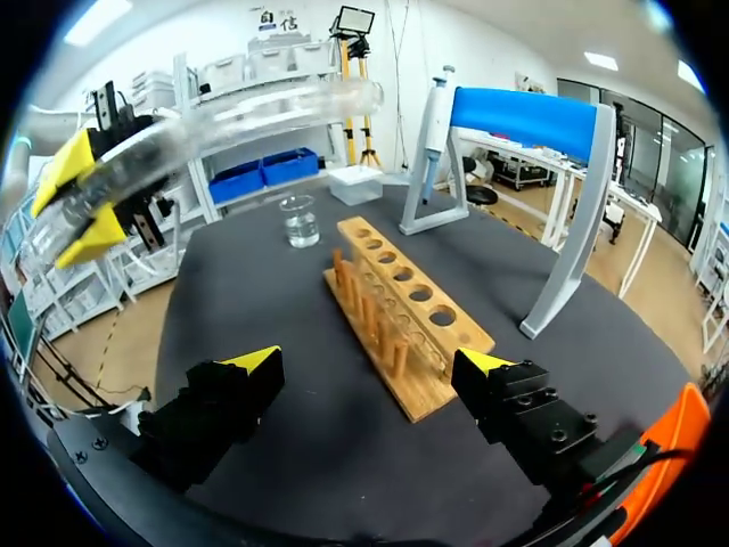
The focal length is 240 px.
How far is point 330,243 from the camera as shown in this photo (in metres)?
0.443

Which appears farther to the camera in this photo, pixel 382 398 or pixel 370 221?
pixel 370 221

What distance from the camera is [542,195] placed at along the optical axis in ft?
8.534

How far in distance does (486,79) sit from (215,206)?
370.5 centimetres

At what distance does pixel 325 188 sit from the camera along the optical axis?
0.705m

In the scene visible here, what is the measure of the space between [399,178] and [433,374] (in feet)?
1.855

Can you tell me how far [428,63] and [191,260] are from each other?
3010 mm

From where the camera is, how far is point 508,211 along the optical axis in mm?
2250

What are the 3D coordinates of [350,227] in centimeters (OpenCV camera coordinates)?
(-2.4, -5.0, 30.5)

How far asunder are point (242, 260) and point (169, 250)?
1702 millimetres

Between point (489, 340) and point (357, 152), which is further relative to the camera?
point (357, 152)

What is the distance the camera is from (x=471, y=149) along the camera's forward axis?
280.2cm

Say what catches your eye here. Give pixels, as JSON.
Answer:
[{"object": "beaker", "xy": [299, 220]}, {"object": "tube", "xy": [234, 124]}, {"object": "rack", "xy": [401, 308]}]

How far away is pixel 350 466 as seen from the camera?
0.504 feet

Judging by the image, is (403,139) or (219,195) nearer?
(219,195)

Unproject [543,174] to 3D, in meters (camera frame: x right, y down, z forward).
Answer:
(2.644, -1.383, 2.741)

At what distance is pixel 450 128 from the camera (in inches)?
13.94

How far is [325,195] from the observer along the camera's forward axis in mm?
657
